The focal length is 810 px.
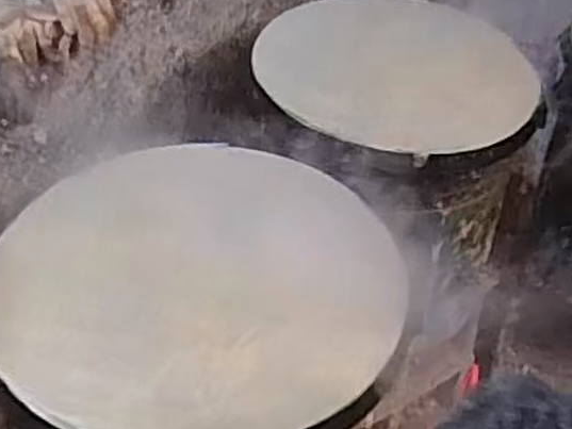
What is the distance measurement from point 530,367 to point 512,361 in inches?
1.73

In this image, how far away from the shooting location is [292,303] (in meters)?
0.752

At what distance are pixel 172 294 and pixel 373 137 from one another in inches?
13.47

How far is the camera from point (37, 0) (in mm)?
1104

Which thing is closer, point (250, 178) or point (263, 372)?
point (263, 372)

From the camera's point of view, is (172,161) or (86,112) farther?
(86,112)

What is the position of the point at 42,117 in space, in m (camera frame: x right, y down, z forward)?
(-0.341, -0.138, 1.186)

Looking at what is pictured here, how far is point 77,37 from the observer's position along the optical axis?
43.98 inches

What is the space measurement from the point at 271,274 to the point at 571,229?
0.704 metres

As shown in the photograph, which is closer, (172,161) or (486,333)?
(172,161)

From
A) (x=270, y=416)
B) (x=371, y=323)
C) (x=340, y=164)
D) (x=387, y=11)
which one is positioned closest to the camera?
(x=270, y=416)

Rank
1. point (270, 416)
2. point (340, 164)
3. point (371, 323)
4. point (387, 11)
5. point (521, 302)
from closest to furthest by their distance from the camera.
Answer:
point (270, 416)
point (371, 323)
point (340, 164)
point (387, 11)
point (521, 302)

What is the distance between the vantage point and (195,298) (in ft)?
2.460

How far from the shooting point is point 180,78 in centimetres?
134.4

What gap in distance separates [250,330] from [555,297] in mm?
859

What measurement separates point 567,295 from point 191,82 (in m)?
0.746

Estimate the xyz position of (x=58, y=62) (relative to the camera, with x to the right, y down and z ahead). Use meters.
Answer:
(-0.306, -0.207, 1.133)

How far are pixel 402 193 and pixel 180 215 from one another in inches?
12.01

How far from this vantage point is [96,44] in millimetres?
1136

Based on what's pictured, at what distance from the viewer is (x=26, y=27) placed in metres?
1.087

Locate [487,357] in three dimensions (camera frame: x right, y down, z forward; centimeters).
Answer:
(38.3, 27.2, 153.0)

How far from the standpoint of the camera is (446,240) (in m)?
1.115

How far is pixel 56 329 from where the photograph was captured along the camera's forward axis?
2.372 ft
